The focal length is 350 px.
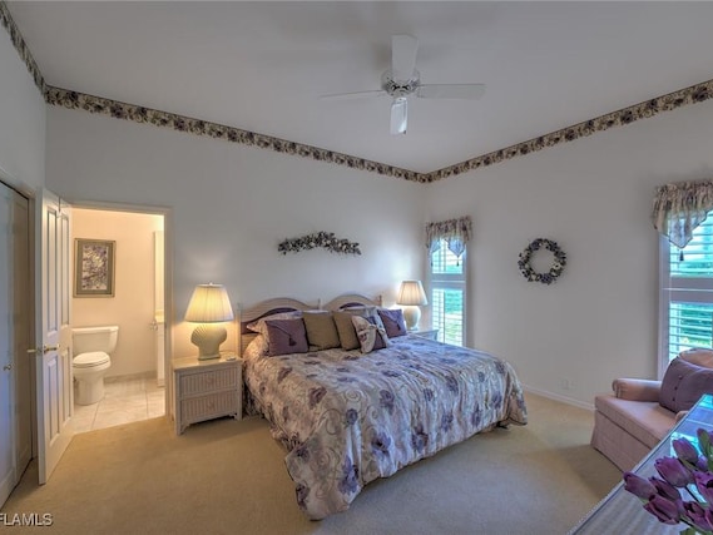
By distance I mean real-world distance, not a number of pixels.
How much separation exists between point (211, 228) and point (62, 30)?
1.81 metres

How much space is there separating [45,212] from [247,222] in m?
1.69

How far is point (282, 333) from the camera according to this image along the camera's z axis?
3.38 m

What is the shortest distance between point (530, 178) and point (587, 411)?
101 inches

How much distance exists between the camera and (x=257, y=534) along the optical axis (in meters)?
1.92

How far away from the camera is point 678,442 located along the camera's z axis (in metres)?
0.66

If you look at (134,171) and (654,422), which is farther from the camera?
(134,171)

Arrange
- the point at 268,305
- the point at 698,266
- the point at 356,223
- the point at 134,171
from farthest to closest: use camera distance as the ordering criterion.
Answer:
1. the point at 356,223
2. the point at 268,305
3. the point at 134,171
4. the point at 698,266

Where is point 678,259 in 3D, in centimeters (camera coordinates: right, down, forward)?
(278, -7, 289)

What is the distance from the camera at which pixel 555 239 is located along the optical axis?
3.75 metres

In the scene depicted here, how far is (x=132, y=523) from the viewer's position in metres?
2.03

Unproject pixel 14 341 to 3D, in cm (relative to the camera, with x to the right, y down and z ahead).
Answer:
(-229, 50, 239)

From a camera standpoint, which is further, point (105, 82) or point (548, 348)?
point (548, 348)

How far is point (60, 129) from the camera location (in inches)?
119

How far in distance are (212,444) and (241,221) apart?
2171 mm

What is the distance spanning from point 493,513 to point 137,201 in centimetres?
377

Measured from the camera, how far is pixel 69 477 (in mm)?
2449

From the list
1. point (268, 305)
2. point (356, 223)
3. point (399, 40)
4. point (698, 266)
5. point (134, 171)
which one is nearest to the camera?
point (399, 40)

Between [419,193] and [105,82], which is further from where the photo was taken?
[419,193]

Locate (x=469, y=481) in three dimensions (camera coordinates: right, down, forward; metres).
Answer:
(0.78, 1.47, 2.35)

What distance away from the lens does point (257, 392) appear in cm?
317

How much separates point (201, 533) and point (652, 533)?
6.90 ft

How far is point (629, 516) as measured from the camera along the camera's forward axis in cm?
90
